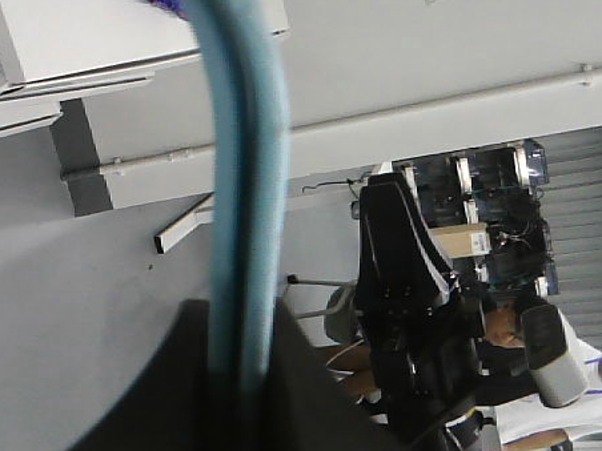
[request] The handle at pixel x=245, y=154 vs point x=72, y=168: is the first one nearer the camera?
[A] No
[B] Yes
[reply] B
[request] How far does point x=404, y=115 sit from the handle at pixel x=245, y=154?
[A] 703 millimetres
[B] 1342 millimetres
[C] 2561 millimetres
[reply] B
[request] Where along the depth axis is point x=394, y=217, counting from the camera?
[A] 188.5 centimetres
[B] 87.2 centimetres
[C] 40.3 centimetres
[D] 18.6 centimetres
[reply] C
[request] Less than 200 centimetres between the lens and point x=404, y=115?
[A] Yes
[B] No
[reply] A
